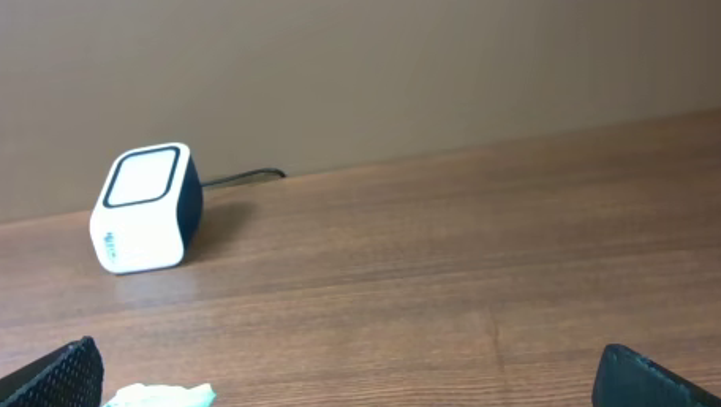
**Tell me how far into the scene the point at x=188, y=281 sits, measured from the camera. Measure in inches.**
18.8 in

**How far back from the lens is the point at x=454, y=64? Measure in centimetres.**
58.0 cm

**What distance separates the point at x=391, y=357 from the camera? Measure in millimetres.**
353 mm

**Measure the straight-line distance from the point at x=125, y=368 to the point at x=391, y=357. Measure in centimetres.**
20.2 cm

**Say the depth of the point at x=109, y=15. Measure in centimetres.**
54.7 cm

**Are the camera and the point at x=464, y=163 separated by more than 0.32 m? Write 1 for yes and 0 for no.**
1

